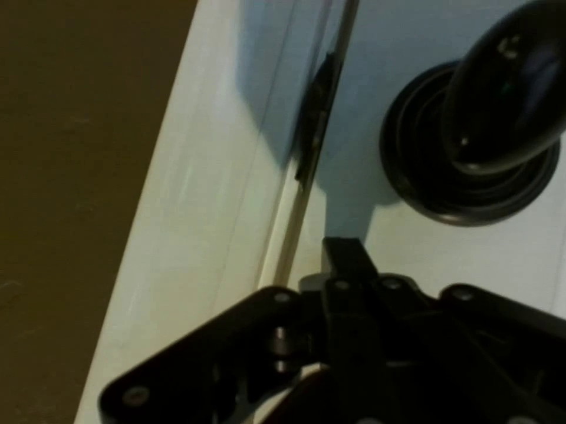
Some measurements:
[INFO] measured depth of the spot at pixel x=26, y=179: 220 millimeters
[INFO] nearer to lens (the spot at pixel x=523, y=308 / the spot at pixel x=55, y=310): the spot at pixel x=523, y=308
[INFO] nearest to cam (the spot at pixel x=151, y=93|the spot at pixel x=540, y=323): the spot at pixel x=540, y=323
